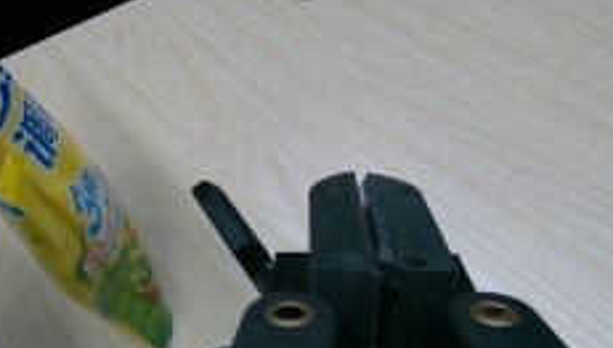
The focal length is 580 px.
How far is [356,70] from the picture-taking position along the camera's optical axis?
1.328 feet

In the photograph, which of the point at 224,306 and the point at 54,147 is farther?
the point at 224,306

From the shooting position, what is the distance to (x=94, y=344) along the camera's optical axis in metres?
0.28

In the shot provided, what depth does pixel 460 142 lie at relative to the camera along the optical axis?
35.0cm

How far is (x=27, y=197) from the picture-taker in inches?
7.27

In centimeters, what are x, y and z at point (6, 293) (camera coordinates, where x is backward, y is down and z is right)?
(-30.8, 6.4, -16.1)

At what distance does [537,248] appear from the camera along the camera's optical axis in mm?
294

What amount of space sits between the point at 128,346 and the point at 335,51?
0.25m

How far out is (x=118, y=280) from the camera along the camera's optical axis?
24.2 centimetres

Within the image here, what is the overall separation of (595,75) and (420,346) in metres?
0.36

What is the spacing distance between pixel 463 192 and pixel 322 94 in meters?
0.12

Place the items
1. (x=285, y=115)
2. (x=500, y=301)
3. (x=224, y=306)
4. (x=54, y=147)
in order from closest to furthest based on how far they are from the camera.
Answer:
1. (x=500, y=301)
2. (x=54, y=147)
3. (x=224, y=306)
4. (x=285, y=115)

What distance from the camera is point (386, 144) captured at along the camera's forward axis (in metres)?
0.35

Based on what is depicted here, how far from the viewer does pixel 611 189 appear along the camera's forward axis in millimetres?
315

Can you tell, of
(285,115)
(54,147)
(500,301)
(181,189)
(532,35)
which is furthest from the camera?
(532,35)

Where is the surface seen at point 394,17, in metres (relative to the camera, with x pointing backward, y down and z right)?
(-0.445, -0.120, 0.067)

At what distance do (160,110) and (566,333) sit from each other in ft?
0.93

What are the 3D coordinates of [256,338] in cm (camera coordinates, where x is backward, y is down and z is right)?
(-6.6, 1.9, -0.6)

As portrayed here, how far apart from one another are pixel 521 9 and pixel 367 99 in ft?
0.50

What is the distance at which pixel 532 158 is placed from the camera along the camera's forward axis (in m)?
0.34

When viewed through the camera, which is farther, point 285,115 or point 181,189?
point 285,115

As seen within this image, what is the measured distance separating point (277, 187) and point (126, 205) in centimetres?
9.0

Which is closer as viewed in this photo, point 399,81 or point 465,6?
point 399,81
